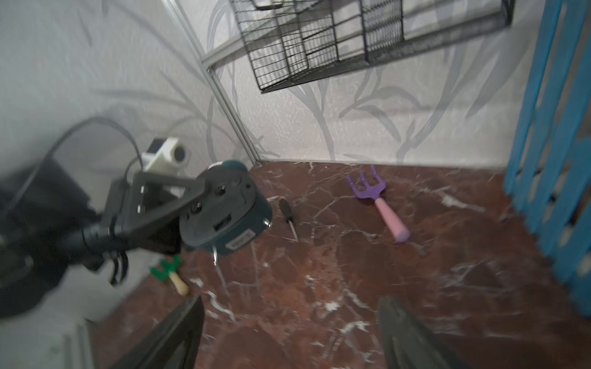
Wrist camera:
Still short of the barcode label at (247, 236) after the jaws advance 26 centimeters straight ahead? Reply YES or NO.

NO

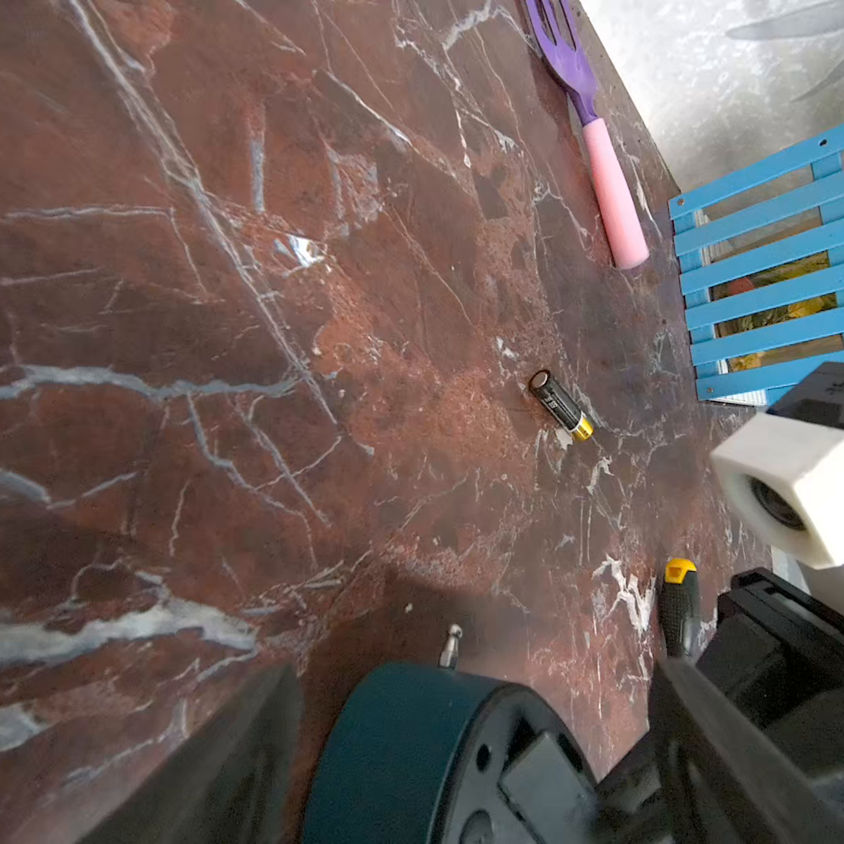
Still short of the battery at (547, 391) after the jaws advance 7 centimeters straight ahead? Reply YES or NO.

YES

